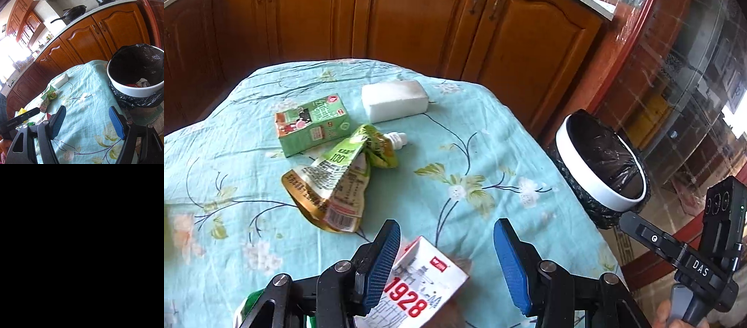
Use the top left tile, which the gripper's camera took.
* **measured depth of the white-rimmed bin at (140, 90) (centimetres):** 11.5
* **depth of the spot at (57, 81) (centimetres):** 38.0
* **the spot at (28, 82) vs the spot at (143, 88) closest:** spot at (143, 88)
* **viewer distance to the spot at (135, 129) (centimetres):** 5.4
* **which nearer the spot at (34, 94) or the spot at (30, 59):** spot at (34, 94)
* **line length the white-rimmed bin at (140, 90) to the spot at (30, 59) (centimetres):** 210.8
